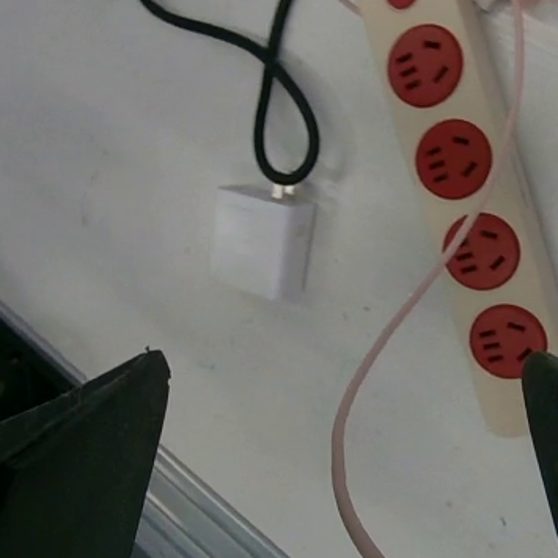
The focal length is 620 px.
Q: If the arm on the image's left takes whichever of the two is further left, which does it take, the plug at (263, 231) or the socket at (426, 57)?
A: The plug.
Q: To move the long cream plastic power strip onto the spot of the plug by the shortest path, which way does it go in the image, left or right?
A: Left.
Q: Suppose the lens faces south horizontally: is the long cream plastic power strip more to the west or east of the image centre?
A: West.
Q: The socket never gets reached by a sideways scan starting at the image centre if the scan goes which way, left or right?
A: Left.
